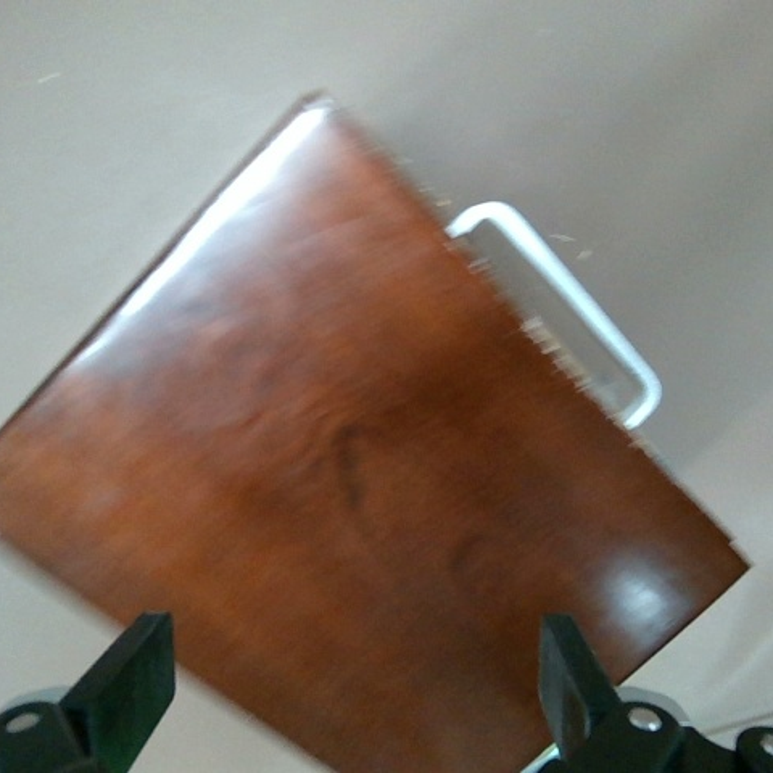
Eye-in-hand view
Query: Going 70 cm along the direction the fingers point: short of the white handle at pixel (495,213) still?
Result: no
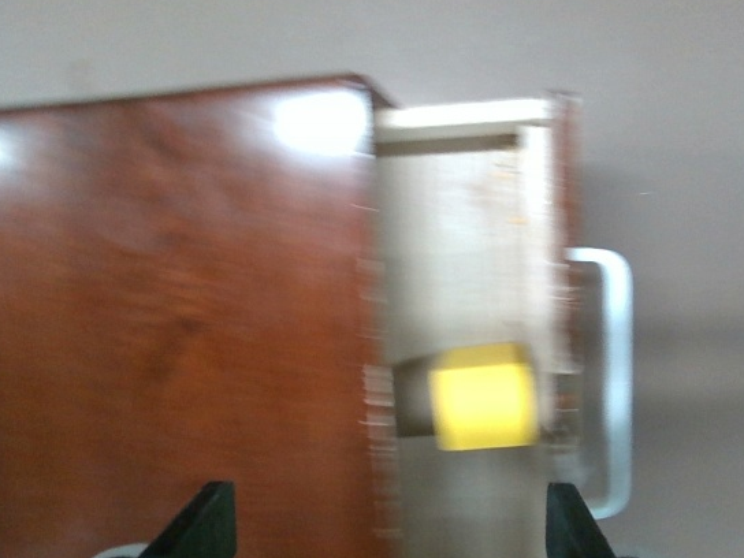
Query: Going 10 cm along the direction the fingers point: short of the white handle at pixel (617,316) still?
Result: yes
